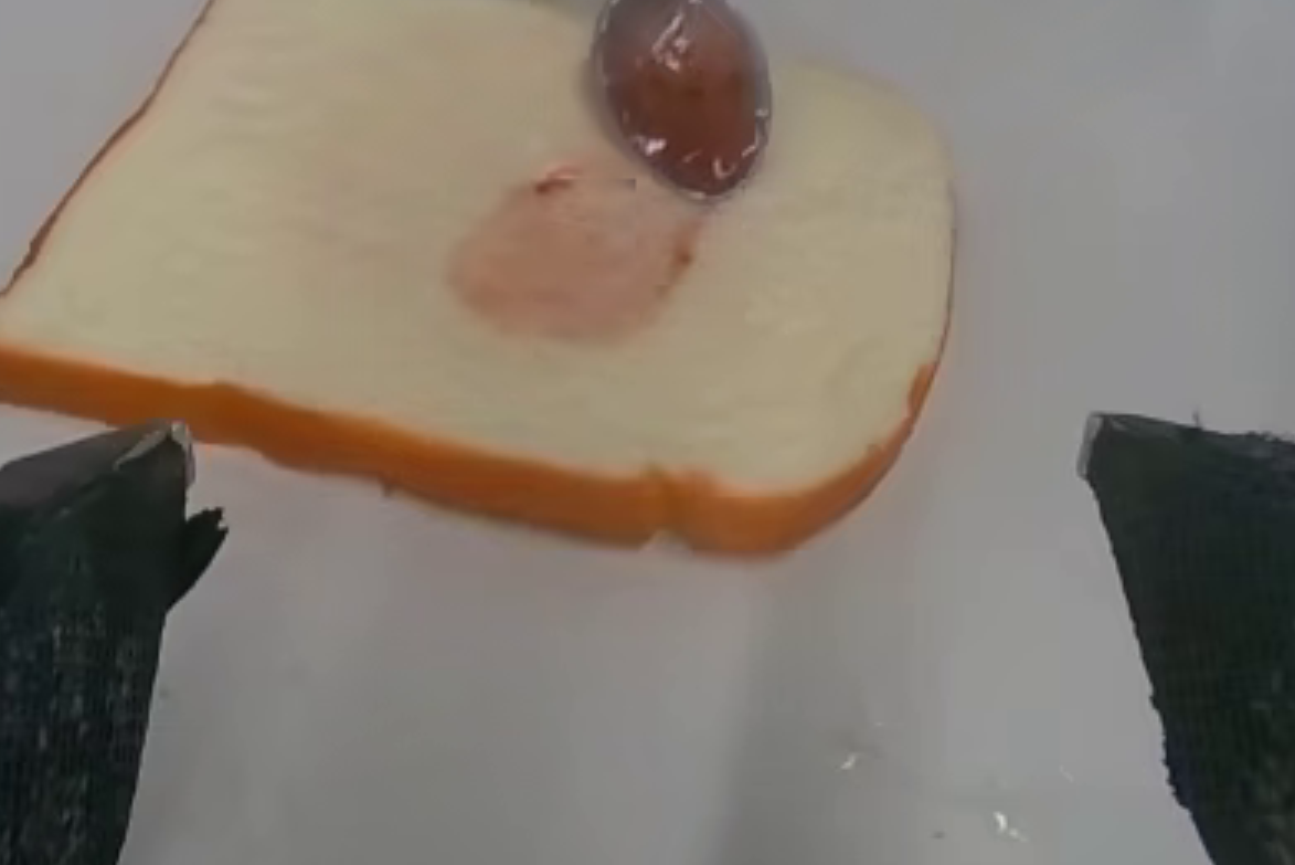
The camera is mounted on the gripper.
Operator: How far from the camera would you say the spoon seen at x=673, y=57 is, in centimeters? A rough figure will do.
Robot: 22 cm
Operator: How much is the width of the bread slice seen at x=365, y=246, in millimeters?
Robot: 140 mm
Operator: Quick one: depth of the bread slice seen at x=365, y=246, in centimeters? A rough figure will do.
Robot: 21 cm
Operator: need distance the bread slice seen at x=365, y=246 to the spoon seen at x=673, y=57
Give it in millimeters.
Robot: 62 mm
